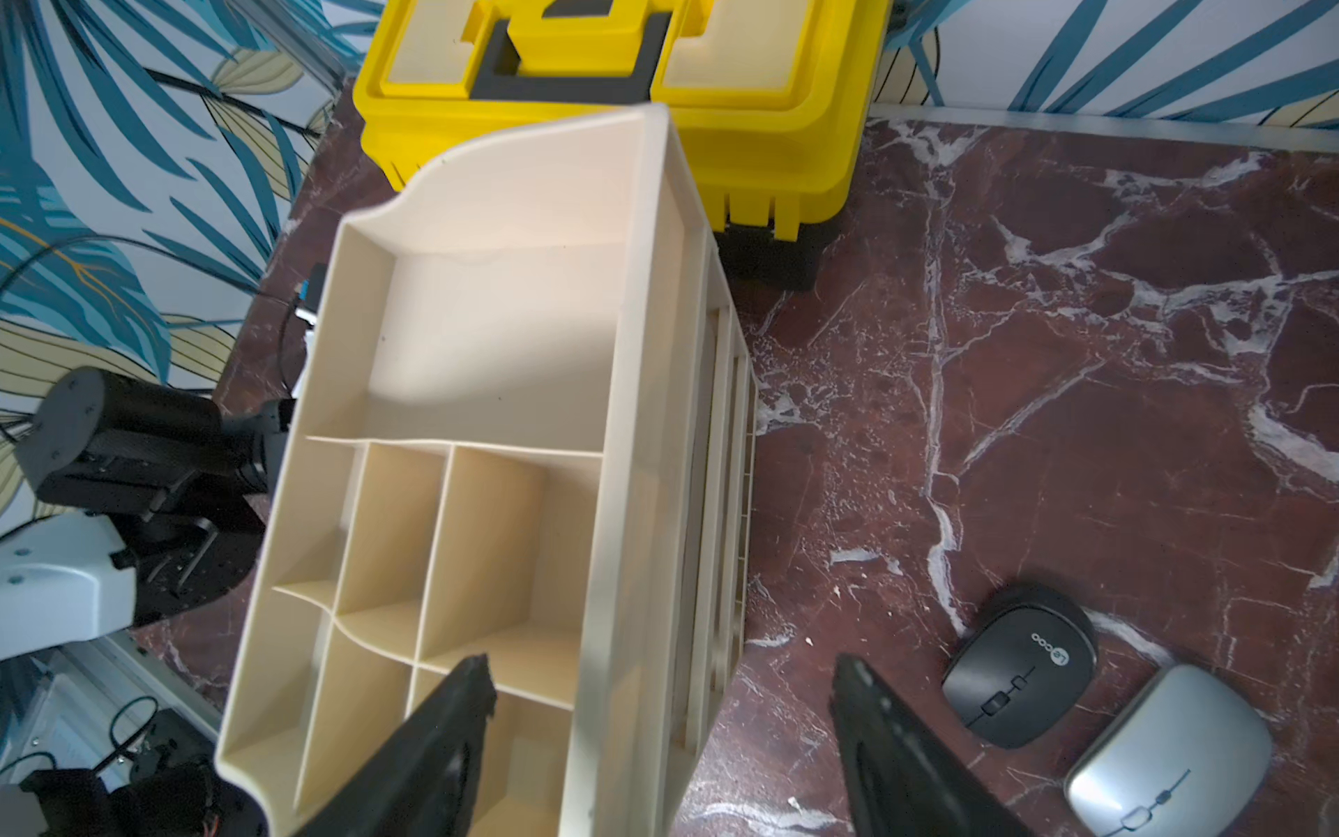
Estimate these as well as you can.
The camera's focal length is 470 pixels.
In a horizontally flipped print of this photo, which half, right or left, should you tell a friend to check for the mice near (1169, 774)?

left

Suppose the image is mirrored across its horizontal midline. Is the black mouse then left or right of centre?

right

